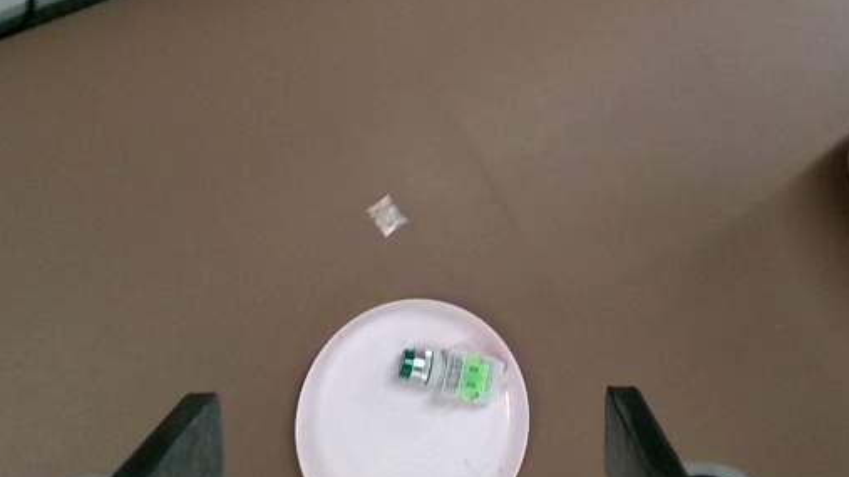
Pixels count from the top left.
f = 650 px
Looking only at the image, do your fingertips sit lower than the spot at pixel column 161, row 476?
No.
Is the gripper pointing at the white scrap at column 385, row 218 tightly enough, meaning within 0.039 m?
No.
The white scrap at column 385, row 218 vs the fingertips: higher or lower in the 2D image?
Higher.
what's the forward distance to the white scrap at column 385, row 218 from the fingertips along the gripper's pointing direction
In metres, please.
Approx. 0.400 m.
